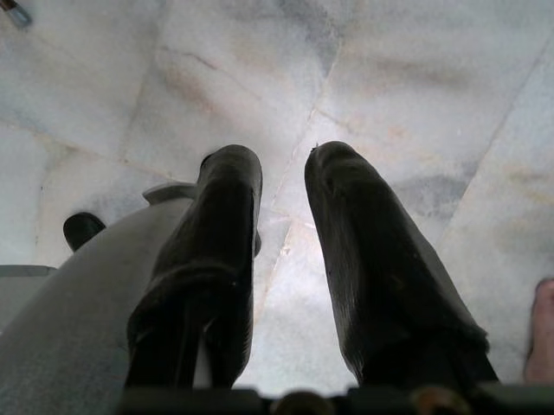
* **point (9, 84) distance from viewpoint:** 56.8cm
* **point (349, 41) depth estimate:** 59.0cm
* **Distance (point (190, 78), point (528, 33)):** 60.3cm
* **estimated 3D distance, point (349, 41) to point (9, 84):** 57.1cm
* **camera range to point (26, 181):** 59.6cm
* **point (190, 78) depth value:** 58.4cm
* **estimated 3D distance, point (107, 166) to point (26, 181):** 14.4cm
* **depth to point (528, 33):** 61.5cm
